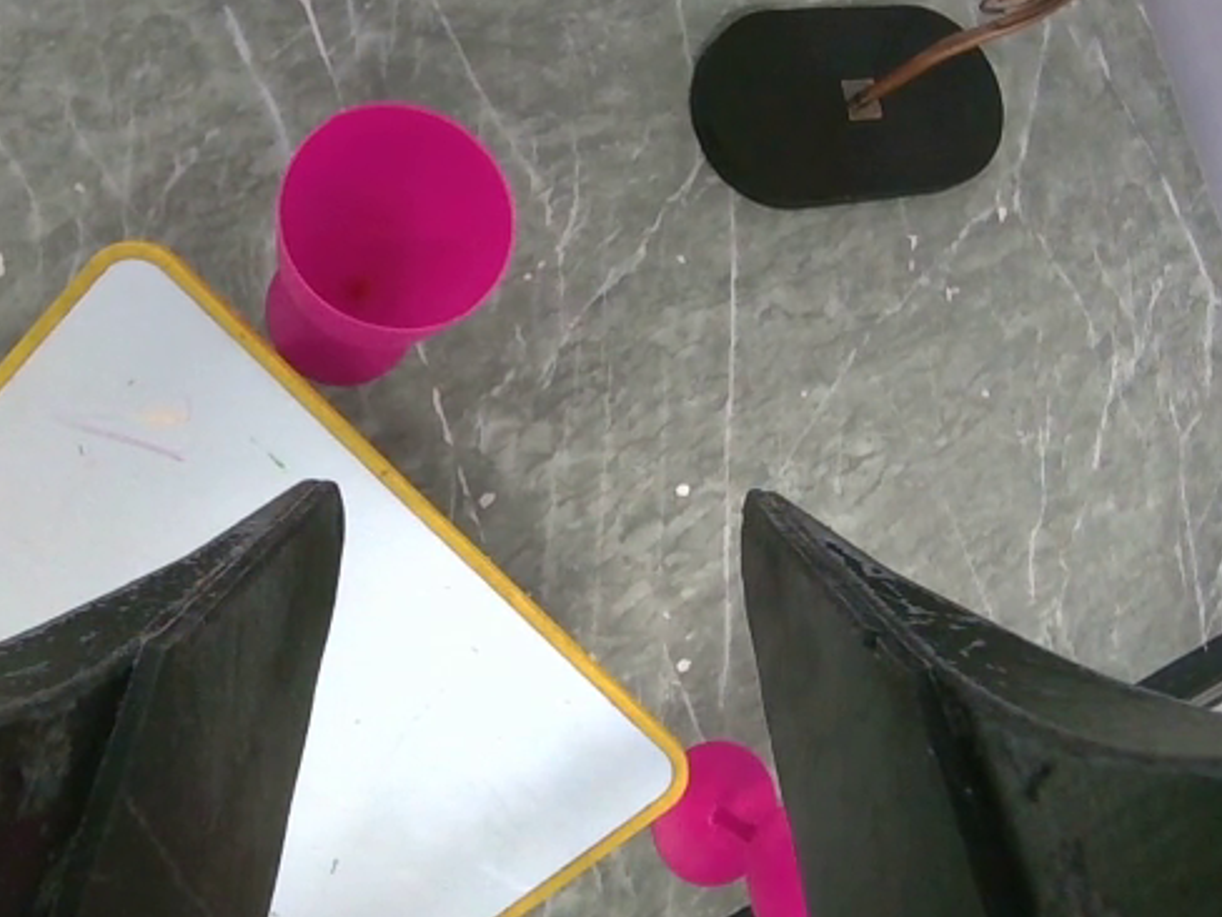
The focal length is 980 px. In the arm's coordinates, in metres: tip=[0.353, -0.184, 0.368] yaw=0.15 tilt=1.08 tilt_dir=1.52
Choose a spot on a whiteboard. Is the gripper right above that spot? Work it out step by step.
Whiteboard: pixel (477, 765)
Where the gripper would land: (317, 537)
Error right in the image ≈ 0.055 m
Error up in the image ≈ -0.090 m
Image right, in the arm's axes = (cos(yaw), sin(yaw)) = (cos(0.15), sin(0.15)) = (0.989, 0.149)
Image up, in the arm's axes = (-sin(yaw), cos(yaw)) = (-0.149, 0.989)
Move = error right × image right + error up × image up = 0.055 × (0.989, 0.149) + (-0.090) × (-0.149, 0.989) = (0.068, -0.081) m
Goal = tip + move = (0.353, -0.184) + (0.068, -0.081) = (0.421, -0.265) m
Distance to move = √(0.068² + (-0.081)²) = 0.106 m
Lined up (within 0.02 m)? 0.106 ≥ 0.02, so no
